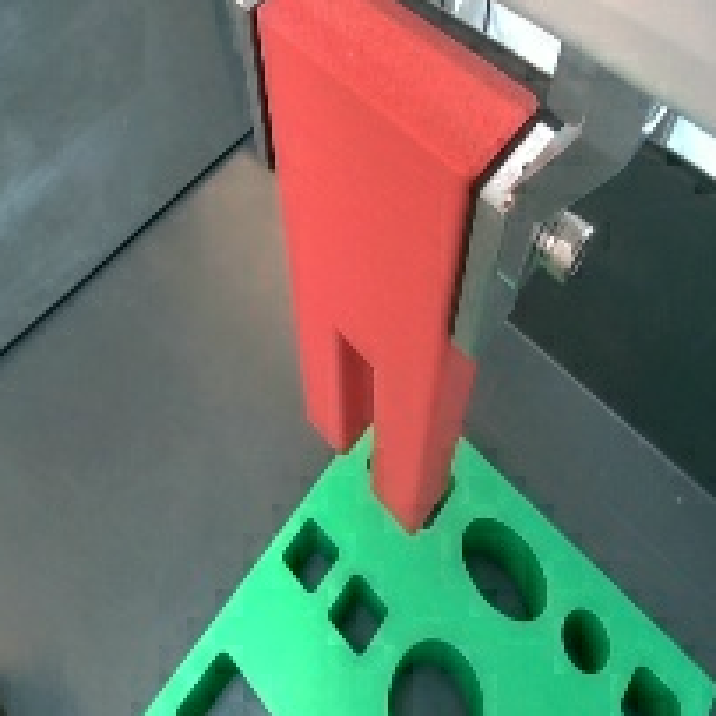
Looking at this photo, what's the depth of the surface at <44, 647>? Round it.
Looks like 37 centimeters.
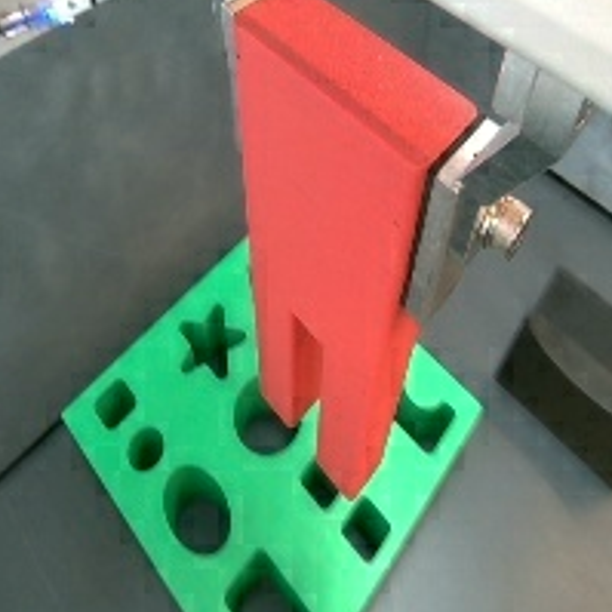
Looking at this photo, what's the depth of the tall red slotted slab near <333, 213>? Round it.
Looks like 14 centimeters.
